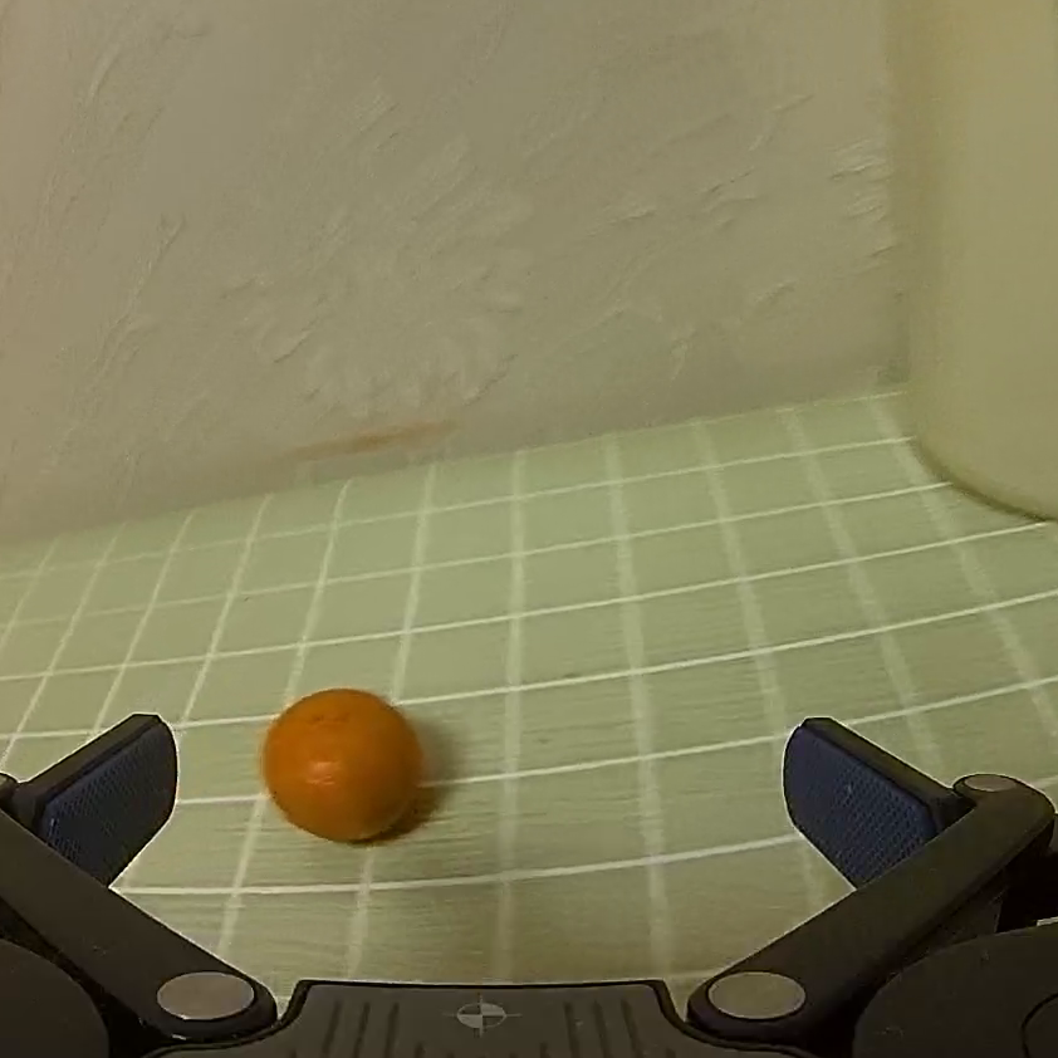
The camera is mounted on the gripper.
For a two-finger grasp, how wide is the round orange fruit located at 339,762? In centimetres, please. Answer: About 4.2 centimetres.
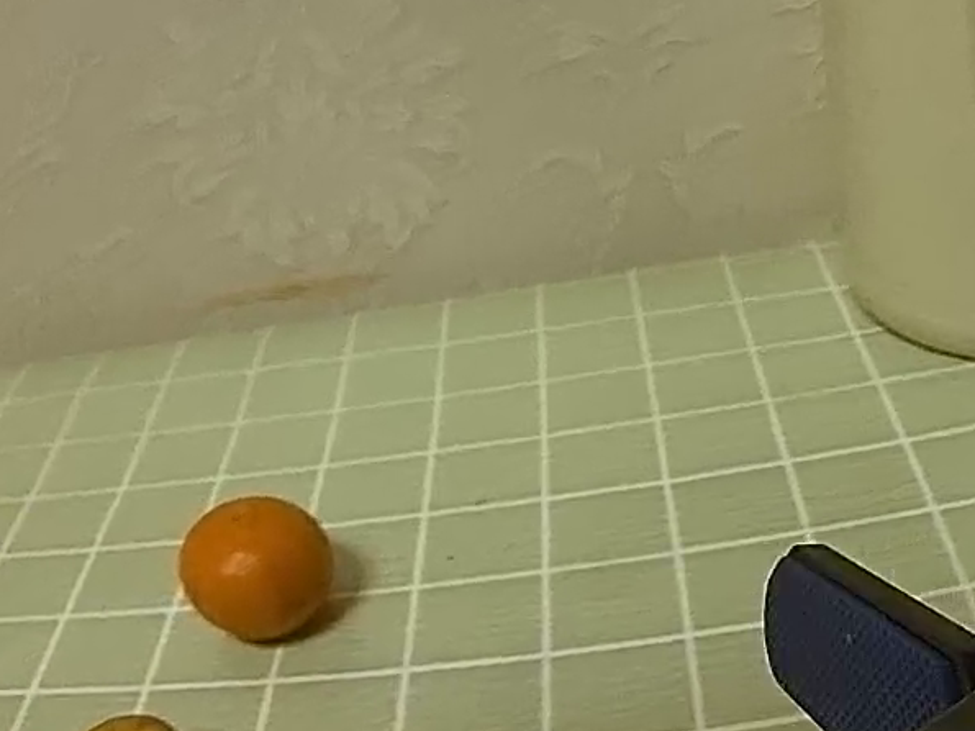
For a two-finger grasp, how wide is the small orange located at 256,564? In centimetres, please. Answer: About 4.3 centimetres.
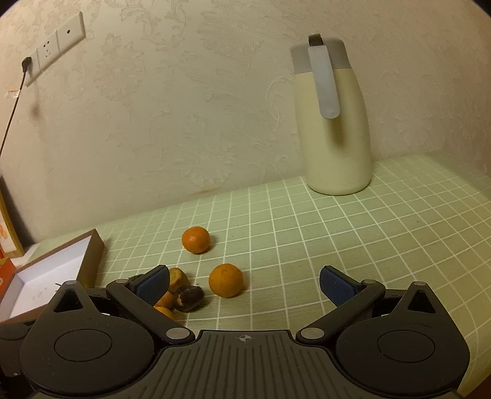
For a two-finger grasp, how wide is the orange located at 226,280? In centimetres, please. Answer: About 4.0 centimetres.
